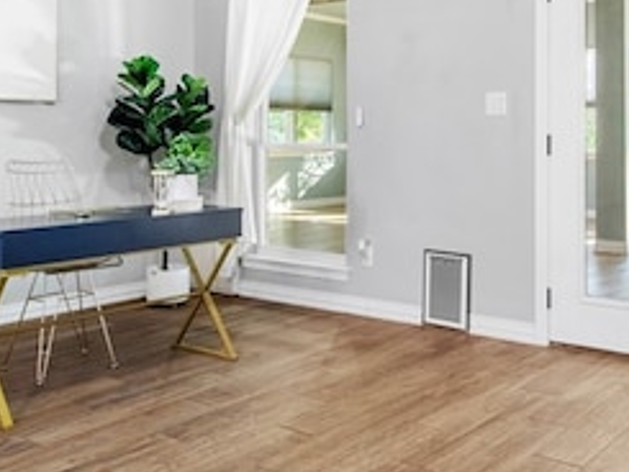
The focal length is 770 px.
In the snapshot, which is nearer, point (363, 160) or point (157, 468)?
point (157, 468)

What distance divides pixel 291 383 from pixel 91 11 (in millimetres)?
2850

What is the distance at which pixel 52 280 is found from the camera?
4930 mm

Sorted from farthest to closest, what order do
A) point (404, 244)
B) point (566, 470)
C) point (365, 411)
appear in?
point (404, 244), point (365, 411), point (566, 470)

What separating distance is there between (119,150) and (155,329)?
1.30m

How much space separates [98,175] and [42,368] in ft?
5.58

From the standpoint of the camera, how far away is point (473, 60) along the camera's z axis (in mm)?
4098

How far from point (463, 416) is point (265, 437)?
76 cm

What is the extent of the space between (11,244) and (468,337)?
235 cm

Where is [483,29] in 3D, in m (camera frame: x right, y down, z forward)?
(0.93, -1.13, 4.03)

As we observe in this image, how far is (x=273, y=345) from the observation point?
4192 millimetres

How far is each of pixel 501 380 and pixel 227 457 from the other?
4.37 feet

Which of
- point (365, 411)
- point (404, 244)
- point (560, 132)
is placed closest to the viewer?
point (365, 411)

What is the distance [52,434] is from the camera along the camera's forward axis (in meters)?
3.07

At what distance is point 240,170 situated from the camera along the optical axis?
17.1 ft

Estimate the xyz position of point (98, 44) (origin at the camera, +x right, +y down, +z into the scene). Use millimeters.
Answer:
(-1361, -1244, 5037)

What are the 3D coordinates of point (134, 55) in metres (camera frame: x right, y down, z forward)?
(-1.18, -1.23, 5.23)

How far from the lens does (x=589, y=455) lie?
2639mm

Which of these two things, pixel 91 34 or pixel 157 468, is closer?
pixel 157 468

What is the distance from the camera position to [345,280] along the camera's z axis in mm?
4861

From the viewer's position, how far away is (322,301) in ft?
16.3

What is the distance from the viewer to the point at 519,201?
3.99 metres

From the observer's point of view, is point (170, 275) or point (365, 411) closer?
point (365, 411)
